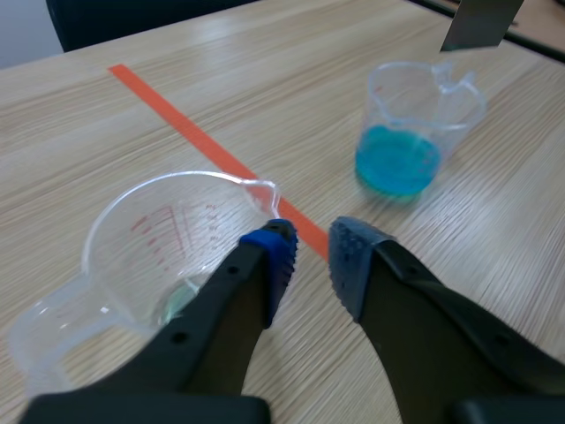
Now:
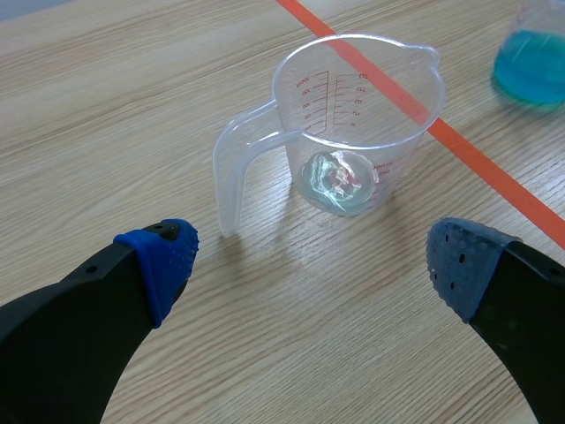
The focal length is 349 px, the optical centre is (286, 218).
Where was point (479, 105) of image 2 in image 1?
[347, 201]
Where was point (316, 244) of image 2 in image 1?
hidden
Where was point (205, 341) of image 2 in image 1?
out of view
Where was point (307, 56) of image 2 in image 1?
[139, 198]
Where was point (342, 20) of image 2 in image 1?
[208, 116]
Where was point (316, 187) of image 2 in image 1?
hidden
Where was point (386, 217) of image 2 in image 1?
[259, 352]
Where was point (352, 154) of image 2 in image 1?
hidden
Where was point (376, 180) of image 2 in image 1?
hidden
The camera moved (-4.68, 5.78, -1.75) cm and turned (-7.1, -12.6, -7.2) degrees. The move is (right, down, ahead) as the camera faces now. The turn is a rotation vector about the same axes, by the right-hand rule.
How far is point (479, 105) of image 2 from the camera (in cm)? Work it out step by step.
Same point in image 1: (347, 201)
Lens distortion: small
Corrected for the turn = (347, 201) rotated by (7.1, 12.6, 7.2) degrees = (437, 168)
Parallax in y = 168 - 105 = 63 px
Pixels from centre = 168 - 218 = -50 px
Depth = (focal length * move down - pixels from centre * move ahead) / parallax = (349 * 5.78 - (-50) * (-1.75)) / 63 = (2017.22 - 87.5) / 63 = 1929.72 / 63 = 30.6 cm
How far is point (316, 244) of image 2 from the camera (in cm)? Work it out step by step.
Same point in image 1: hidden, so can't triangulate
Depth: about 23.4 cm
